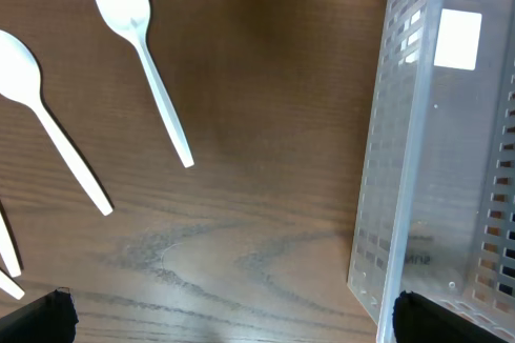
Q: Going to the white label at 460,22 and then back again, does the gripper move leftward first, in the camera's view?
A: No
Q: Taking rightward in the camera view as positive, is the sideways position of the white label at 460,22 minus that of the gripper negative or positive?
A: Positive
